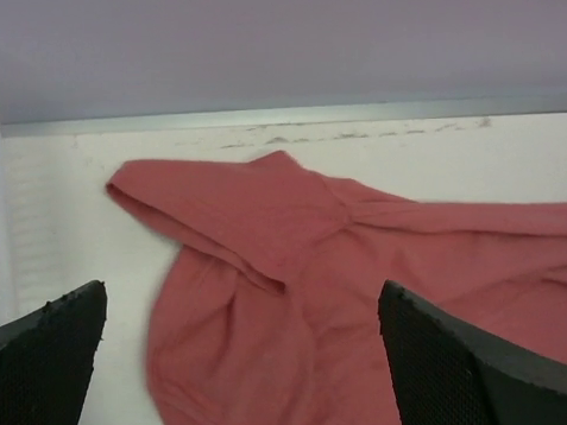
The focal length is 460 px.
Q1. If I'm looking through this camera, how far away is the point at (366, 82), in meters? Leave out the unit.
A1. 0.436

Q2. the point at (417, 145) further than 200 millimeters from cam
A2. yes

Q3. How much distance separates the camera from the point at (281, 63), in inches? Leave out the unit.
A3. 14.9

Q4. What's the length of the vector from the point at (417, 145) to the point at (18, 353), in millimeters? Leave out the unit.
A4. 436

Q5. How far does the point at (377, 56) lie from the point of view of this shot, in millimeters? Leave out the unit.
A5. 394

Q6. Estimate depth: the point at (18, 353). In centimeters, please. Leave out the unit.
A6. 9.2

